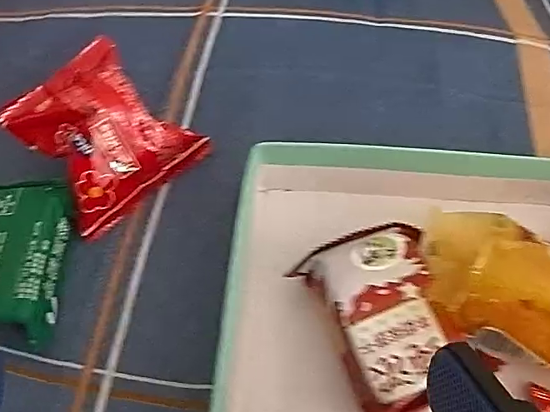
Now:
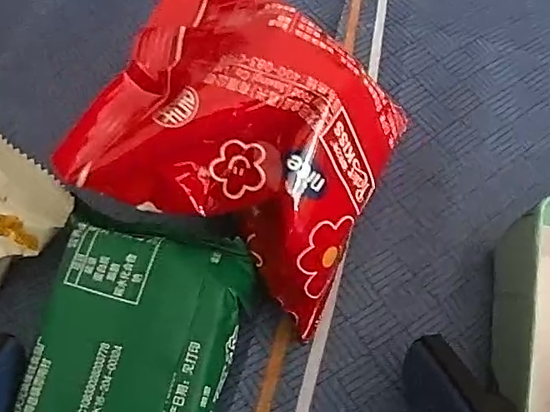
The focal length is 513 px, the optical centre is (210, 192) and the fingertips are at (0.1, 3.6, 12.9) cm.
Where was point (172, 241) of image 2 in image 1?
[31, 186]
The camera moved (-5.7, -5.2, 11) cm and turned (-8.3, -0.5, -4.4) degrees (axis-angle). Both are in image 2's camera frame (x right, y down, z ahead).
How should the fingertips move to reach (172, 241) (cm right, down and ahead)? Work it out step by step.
Match in image 1: (31, 186)
Lens distortion: small
With the camera's turn undone = (31, 186) rotated by (8.3, 0.5, 4.4) degrees = (37, 97)
Disparity in y = 97 − 241 = -144 px
Pixels from centre = 97 − 192 = -95 px
Depth = (focal length × move down − pixels from centre × move ahead) / disparity = (513 × (-5.2) − (-95) × 11) / (-144) = (-2667.6 − (-1045)) / (-144) = -1622.6 / (-144) = 11.3 cm
Right of the camera = (x − centre x) × depth / focal length = (172 − 210) × 11.3 / 513 = -0.8 cm
Down from the camera = (y − centre y) × depth / focal length = (241 − 192) × 11.3 / 513 = 1.1 cm
From the fingertips = (right, down, depth) − fingertips = (-0.8, 1.1, 11.3) − (0.1, 3.6, 12.9) = (-0.9, -2.5, -1.6) cm
Between the fingers? no
